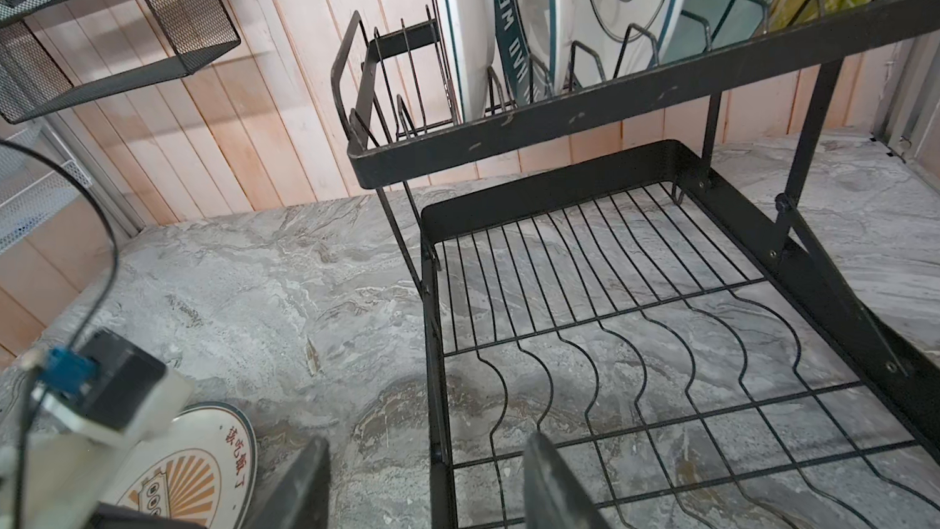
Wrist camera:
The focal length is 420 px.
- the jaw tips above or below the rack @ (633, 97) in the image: below
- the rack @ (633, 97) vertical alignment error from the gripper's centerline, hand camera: 5 cm up
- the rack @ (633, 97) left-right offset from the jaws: 9 cm to the right
